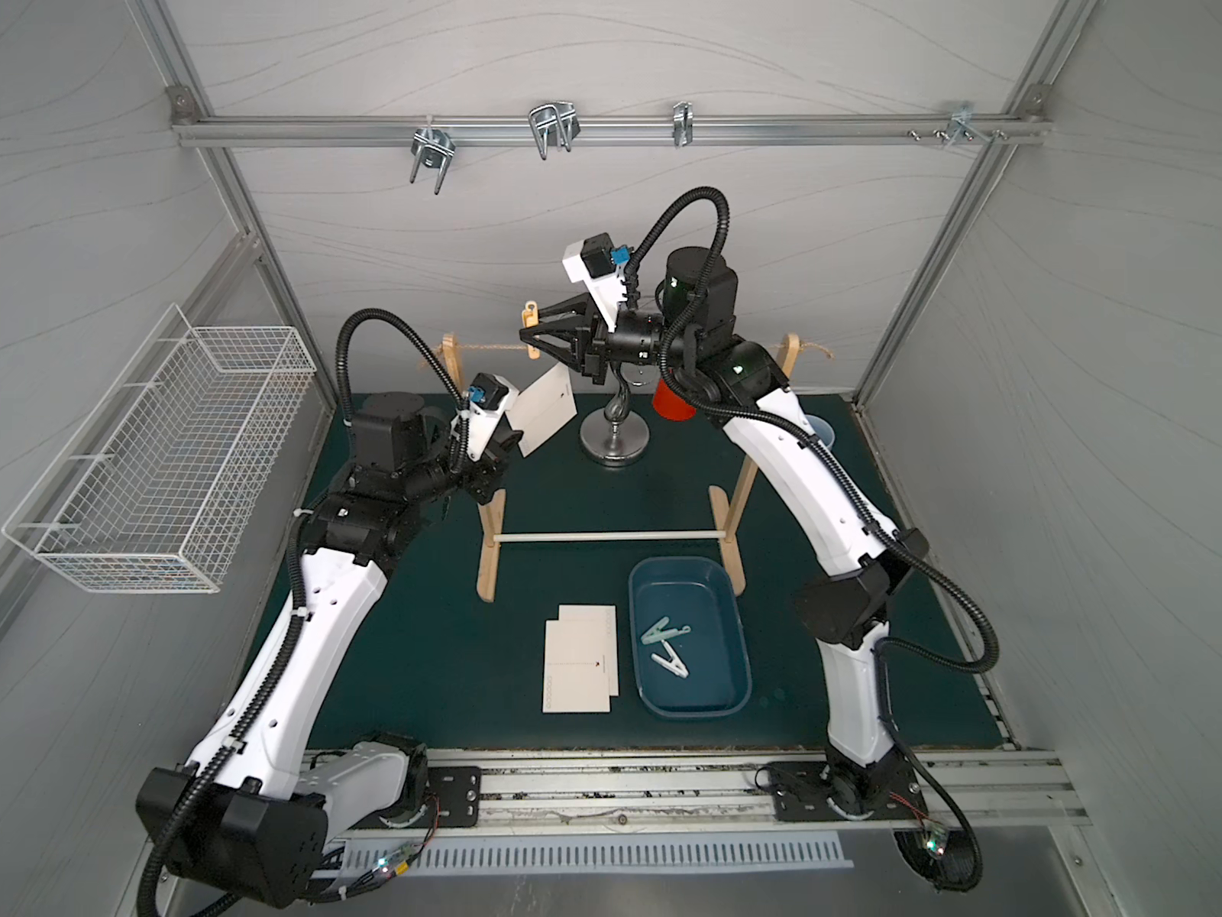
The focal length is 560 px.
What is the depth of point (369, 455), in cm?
52.0
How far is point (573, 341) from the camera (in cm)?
59.3
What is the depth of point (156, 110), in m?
0.75
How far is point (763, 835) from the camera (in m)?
0.73
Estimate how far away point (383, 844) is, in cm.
71.4
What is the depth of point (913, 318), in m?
1.09
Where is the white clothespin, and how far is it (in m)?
(674, 664), 0.856 m
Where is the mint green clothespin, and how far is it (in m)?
(654, 635), 0.879 m
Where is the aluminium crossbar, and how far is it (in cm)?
(966, 127), 78.6 cm
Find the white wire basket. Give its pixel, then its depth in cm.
(171, 491), 69.0 cm
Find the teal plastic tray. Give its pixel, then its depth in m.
(696, 593), 0.941 m
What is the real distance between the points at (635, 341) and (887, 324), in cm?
80.2
